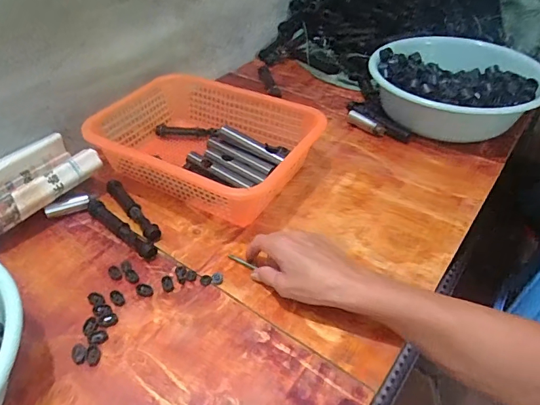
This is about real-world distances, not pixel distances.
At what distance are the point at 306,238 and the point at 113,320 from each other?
0.810 feet

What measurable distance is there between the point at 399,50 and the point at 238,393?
0.709 metres

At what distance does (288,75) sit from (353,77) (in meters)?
0.144

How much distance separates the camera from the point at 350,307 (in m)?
0.466

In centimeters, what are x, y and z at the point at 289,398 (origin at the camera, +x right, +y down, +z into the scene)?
(2.0, 19.8, 43.1)

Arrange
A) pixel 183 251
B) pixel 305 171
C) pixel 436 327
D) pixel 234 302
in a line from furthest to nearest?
1. pixel 305 171
2. pixel 183 251
3. pixel 234 302
4. pixel 436 327

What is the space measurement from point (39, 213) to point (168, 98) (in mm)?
318

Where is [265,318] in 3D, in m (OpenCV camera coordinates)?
(-0.006, 0.137, 0.503)

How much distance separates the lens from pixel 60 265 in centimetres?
54.5

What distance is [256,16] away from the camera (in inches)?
39.66

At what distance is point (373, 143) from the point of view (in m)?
0.772

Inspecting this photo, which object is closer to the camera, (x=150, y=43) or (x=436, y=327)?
(x=436, y=327)

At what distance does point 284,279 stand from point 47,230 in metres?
0.362

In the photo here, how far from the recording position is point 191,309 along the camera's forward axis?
50.5cm

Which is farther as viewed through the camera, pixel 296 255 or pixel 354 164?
pixel 354 164

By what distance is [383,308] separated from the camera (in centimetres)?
45.8

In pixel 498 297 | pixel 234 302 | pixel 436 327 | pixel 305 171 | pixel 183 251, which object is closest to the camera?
pixel 436 327

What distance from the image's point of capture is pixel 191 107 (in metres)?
0.797

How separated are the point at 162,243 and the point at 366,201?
1.024 ft

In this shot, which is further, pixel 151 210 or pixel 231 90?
pixel 231 90

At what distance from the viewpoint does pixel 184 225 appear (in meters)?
0.612

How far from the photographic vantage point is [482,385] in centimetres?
43.0

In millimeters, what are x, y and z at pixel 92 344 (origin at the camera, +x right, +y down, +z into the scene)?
(-199, 160, 461)
